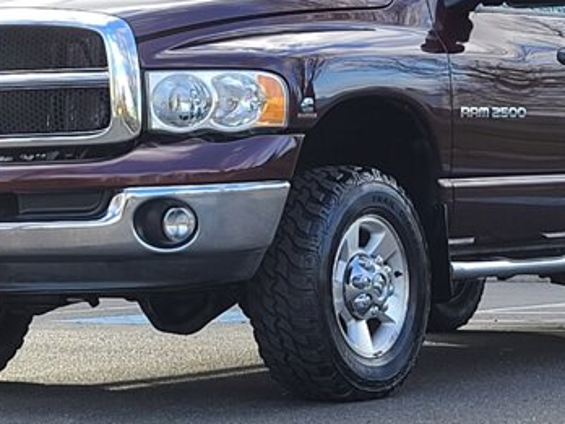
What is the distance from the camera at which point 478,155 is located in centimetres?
722

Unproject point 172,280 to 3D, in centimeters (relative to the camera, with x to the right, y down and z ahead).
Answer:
(-36, 22, 620)

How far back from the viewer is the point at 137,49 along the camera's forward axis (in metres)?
6.16

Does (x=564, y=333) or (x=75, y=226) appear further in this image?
(x=564, y=333)

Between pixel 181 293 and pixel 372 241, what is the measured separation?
2.30ft

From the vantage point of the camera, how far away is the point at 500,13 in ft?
24.4

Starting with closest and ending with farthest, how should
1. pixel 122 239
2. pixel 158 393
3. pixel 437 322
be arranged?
pixel 122 239 < pixel 158 393 < pixel 437 322

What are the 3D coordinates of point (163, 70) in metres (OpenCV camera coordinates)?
(-0.39, -0.46, 6.17)

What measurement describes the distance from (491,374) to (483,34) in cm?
148

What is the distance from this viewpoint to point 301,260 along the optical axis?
631 centimetres

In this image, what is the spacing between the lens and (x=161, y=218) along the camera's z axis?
241 inches

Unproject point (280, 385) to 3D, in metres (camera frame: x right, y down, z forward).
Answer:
(-0.01, 0.62, 6.80)

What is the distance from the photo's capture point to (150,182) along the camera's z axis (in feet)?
20.1

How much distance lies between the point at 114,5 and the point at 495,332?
4517mm

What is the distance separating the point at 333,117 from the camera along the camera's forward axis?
268 inches

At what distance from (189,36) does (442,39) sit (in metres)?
1.21

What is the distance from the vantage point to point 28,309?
23.7 feet

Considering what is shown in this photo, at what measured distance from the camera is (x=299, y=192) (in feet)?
21.2

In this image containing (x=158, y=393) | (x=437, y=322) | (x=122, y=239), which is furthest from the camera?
(x=437, y=322)

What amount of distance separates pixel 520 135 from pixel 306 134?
4.39ft

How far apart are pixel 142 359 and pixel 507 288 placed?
22.5 feet

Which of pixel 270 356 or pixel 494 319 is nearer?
pixel 270 356

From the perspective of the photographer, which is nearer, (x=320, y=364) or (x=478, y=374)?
(x=320, y=364)
